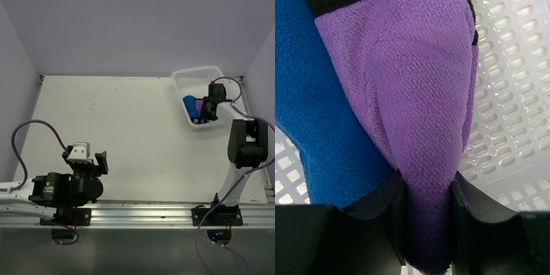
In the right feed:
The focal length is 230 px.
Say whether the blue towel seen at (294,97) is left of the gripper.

yes

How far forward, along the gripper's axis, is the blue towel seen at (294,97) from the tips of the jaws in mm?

9 millimeters

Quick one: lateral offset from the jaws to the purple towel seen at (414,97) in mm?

left: 6 millimeters

